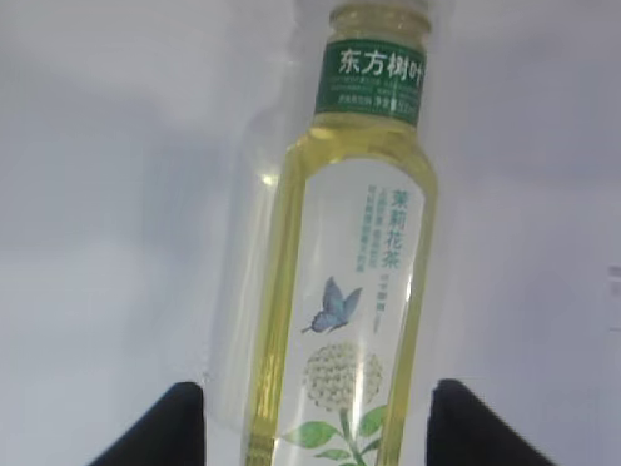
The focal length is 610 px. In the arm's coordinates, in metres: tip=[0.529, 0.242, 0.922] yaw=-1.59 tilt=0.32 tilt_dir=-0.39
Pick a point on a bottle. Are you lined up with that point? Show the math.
Bottle: pixel (343, 258)
Where the gripper would land: (279, 329)
Gap right in the image ≈ 0.023 m
Gap up in the image ≈ 0.025 m
Image right, in the arm's axes = (cos(yaw), sin(yaw)) = (cos(-1.59), sin(-1.59)) = (-0.019, -1.000)
Image up, in the arm's axes = (-sin(yaw), cos(yaw)) = (1.000, -0.019)
Move = gap right × image right + gap up × image up = 0.023 × (-0.019, -1.000) + 0.025 × (1.000, -0.019) = (0.025, -0.023) m
Goal = tip + move = (0.529, 0.242) + (0.025, -0.023) = (0.554, 0.219) m
Distance to move = √(0.025² + (-0.023)²) = 0.034 m
Lined up (within 0.02 m)? 0.034 ≥ 0.02, so no
